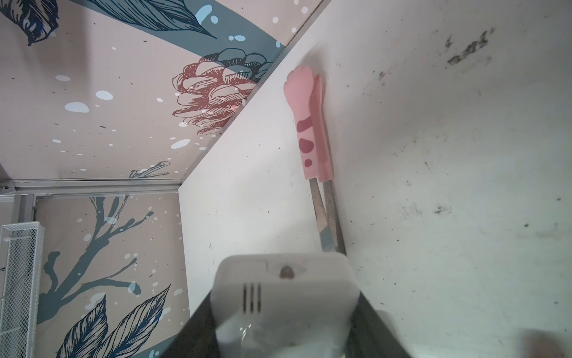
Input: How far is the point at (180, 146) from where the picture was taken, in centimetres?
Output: 55.3
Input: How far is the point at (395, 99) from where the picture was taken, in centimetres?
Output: 18.5
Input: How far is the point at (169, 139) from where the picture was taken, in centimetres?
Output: 51.2
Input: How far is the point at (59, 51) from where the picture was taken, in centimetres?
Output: 27.2
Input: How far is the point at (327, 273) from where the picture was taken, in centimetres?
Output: 7.1
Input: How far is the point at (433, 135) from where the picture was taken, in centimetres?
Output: 16.4
